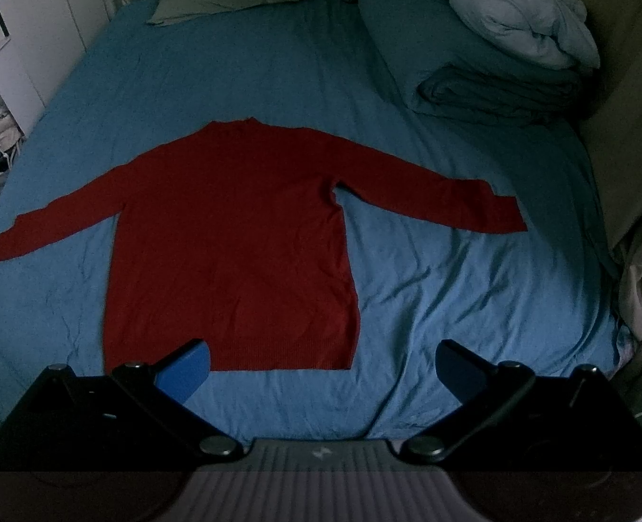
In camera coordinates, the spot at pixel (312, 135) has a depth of 32.1 inches.
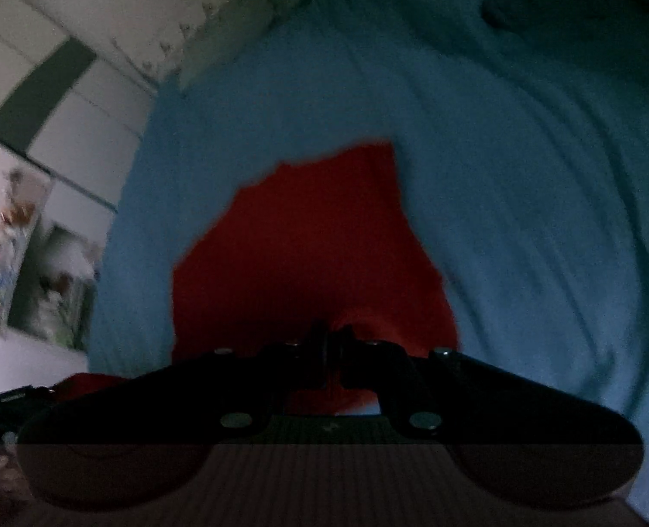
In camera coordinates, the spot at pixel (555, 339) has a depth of 8.4 inches.
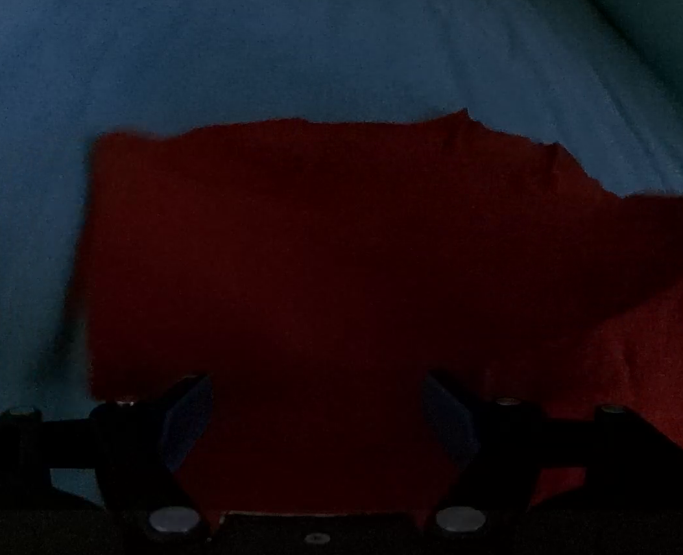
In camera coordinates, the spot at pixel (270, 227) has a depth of 9.0 inches.
